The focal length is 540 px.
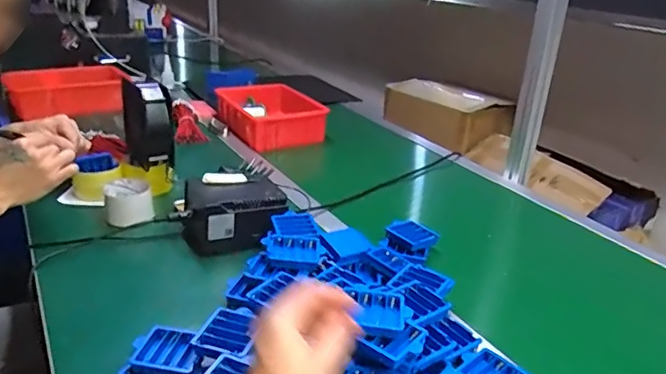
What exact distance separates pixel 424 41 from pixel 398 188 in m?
0.67

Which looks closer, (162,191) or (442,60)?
(162,191)

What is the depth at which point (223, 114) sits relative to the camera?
53.54 inches

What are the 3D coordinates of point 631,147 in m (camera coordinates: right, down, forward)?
(0.832, -0.110, 1.504)

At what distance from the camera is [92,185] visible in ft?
3.14

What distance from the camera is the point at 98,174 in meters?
0.96

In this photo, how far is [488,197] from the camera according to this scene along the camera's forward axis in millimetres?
1309

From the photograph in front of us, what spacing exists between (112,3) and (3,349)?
3.638ft

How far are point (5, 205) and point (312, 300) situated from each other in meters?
0.58

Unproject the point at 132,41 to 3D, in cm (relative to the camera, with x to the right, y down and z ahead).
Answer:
(-64.2, -46.9, 173.2)

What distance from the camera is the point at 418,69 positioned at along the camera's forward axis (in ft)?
8.20

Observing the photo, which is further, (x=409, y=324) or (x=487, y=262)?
(x=487, y=262)

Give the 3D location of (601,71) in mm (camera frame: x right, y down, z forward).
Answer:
(747, -323, 1503)

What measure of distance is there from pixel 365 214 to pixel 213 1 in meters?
1.13

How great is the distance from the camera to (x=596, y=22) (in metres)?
1.46

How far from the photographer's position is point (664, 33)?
1390 mm

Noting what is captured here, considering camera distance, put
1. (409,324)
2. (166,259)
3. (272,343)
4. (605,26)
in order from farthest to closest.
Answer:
(605,26), (166,259), (409,324), (272,343)

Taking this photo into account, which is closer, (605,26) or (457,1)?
(605,26)

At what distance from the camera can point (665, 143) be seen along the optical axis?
4.801ft

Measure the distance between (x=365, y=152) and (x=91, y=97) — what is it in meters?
0.96

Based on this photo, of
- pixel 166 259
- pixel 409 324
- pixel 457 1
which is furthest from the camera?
pixel 457 1

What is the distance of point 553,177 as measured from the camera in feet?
5.34

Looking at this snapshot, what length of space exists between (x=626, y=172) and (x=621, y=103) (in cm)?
19.9
